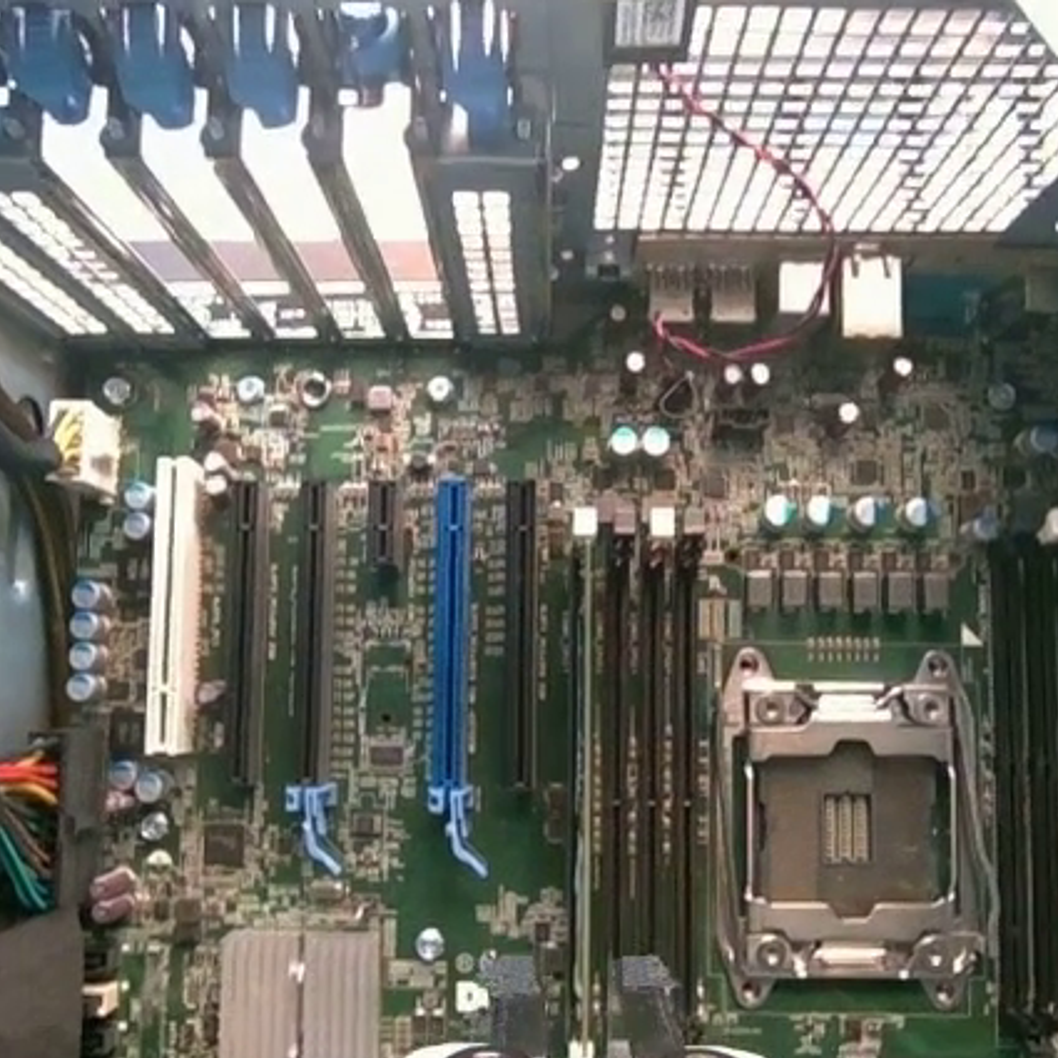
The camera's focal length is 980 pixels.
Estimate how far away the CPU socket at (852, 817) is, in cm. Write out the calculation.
Actual span ≈ 8.5 cm
Endpoints: (851, 978), (854, 682)
Span in pixels = sqrt((854 - 851)^2 + (978 - 682)^2) = 296 px
Depth = focal length * actual span / span in pixels = 980 * 8.5 / 296 = 28.1 cm
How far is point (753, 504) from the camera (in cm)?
29.7
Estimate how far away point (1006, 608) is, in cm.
29.2
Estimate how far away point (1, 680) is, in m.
0.273
